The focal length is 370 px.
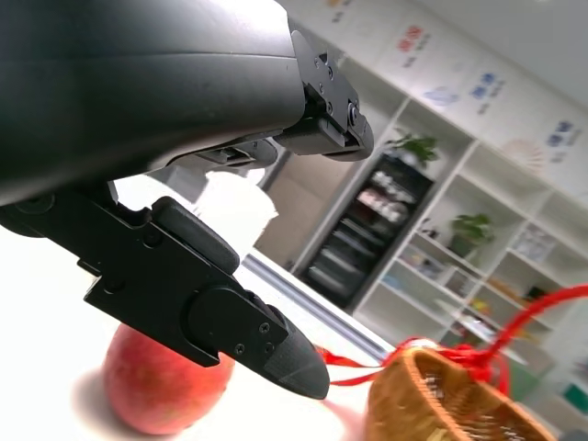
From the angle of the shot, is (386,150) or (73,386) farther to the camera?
(386,150)

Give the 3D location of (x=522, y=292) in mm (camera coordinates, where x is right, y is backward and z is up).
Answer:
(2240, -3627, -724)

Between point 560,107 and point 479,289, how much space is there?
71.42 inches

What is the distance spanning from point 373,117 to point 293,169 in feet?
3.251

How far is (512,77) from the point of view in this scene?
3.212 meters

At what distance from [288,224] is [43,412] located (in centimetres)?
373.7

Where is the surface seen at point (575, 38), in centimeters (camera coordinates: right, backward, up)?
(197.8, -258.5, 130.9)

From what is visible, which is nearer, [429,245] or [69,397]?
[69,397]

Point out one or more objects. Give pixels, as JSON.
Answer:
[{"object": "apple", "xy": [161, 390]}]

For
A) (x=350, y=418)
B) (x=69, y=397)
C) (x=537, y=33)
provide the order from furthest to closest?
1. (x=537, y=33)
2. (x=350, y=418)
3. (x=69, y=397)

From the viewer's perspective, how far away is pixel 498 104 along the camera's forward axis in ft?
10.656

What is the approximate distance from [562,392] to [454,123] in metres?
2.443

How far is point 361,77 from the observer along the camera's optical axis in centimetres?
368.8

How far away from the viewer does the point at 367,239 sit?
3898 millimetres

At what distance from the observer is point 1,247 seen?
0.910ft

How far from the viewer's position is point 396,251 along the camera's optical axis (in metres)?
3.757

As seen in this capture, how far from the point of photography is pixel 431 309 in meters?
3.801

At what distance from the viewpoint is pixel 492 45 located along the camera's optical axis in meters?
3.164
